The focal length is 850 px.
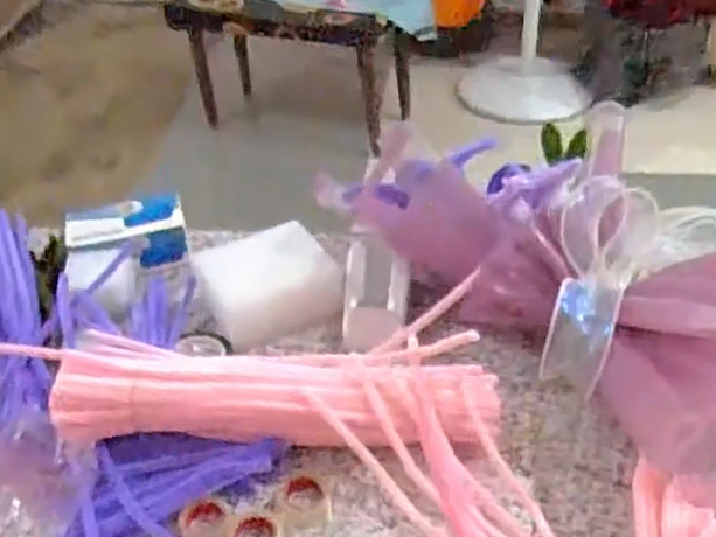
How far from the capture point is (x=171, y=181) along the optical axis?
7.996 ft

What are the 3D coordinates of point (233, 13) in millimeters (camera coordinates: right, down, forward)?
(-333, -679, 2259)

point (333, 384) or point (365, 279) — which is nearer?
point (333, 384)

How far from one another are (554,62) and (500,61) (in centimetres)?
15.3

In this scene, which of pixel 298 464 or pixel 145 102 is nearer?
pixel 298 464

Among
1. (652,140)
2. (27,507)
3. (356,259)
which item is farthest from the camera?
(652,140)

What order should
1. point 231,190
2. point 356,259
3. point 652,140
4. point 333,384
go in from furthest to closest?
point 231,190
point 652,140
point 356,259
point 333,384

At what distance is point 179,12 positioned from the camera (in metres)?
2.290

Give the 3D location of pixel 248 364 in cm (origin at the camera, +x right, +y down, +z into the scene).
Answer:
(-7.6, 6.6, 58.5)

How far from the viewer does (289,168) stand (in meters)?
2.621

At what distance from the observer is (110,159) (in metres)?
2.380

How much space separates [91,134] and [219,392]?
6.378 ft

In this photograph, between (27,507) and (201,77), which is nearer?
(27,507)

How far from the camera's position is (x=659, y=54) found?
2344mm

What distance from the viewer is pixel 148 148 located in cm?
242.4

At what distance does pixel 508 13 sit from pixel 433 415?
2.172 metres

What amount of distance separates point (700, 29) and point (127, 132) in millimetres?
1602

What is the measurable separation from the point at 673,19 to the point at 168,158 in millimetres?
1456

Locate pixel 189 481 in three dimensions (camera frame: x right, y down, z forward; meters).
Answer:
(-0.112, 0.142, 0.563)

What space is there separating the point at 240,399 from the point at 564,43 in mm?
2083

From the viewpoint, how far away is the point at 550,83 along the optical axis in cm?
244.5

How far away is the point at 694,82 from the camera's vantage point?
2.345 metres

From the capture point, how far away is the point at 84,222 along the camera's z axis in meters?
0.780
